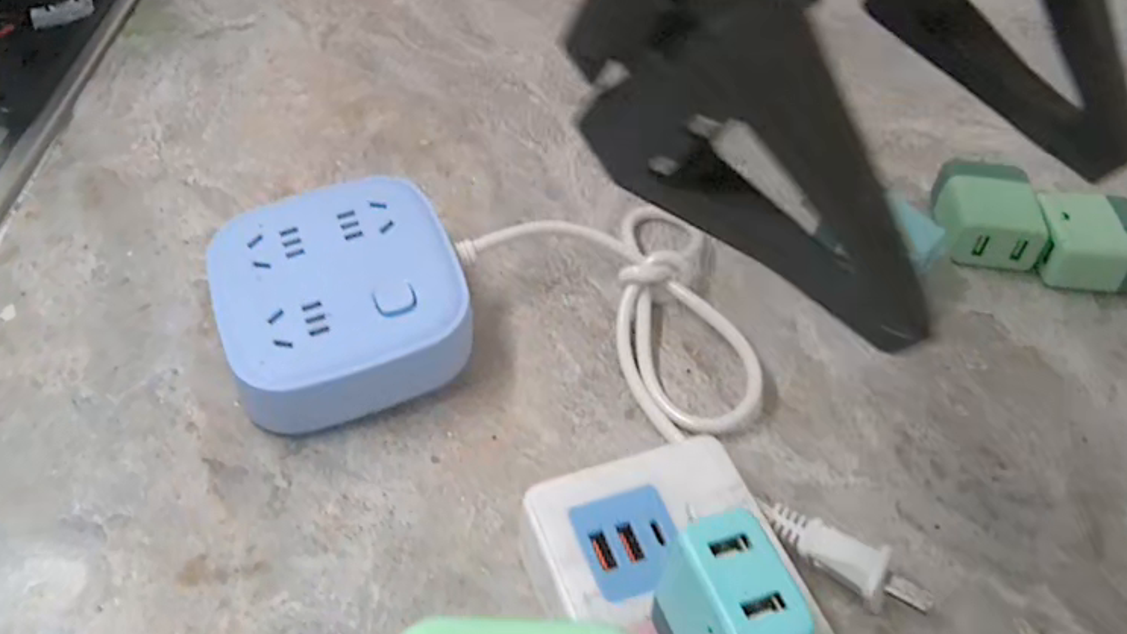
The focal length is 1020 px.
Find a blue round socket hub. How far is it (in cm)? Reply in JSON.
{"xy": [334, 276], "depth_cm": 41.7}
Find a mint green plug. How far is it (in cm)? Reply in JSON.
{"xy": [1103, 251], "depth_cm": 47.6}
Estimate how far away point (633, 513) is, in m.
0.353
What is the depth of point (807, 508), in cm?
39.4
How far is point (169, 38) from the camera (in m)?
0.593
